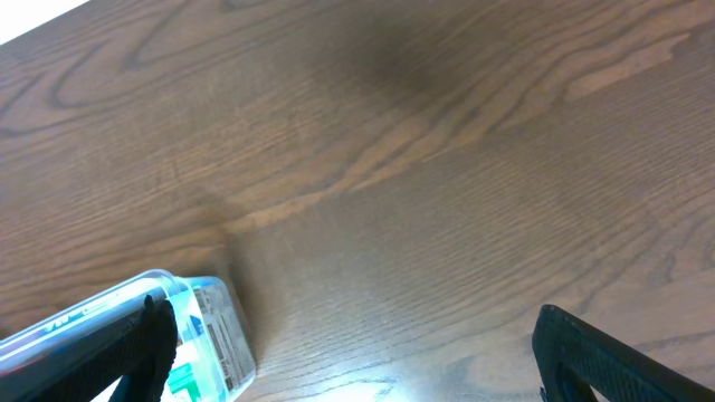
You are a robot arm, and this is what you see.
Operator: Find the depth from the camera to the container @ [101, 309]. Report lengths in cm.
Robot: 27.5 centimeters.
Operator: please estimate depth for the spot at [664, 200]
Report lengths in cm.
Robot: 31.5 centimeters.
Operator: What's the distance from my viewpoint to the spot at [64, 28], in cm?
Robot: 44.1 centimeters.
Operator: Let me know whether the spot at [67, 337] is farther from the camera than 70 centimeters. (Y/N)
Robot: N.
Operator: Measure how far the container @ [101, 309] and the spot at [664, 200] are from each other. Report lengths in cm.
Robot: 47.5 centimeters.
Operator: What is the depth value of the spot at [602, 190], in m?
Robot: 0.324 meters.
